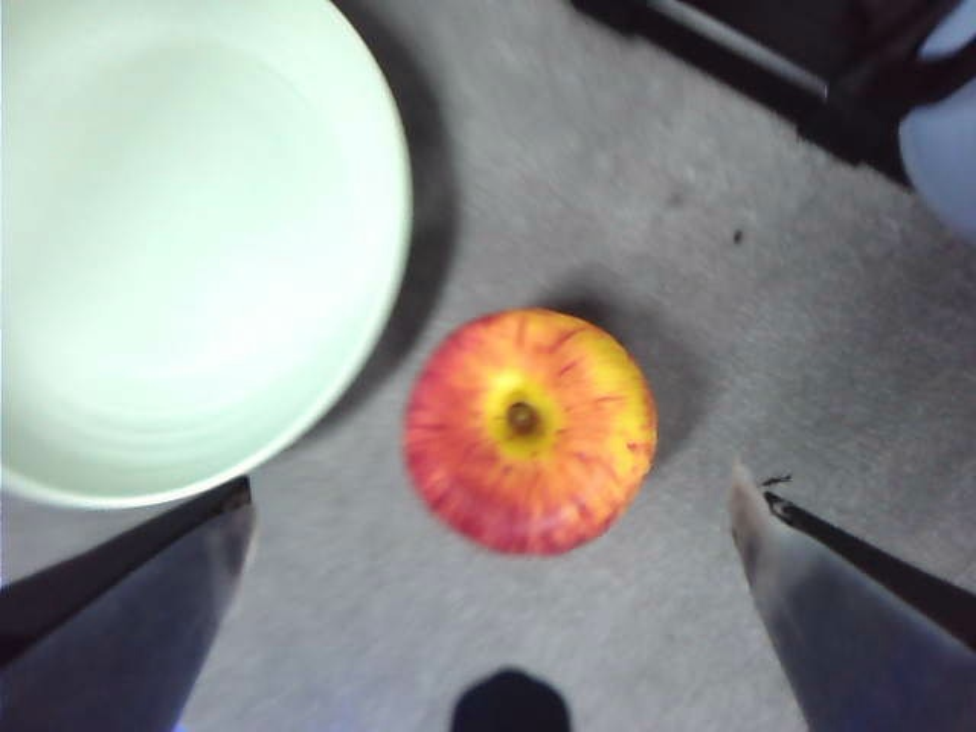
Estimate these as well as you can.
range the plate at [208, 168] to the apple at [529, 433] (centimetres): 16.6
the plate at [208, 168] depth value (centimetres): 25.8
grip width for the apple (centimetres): 6.7
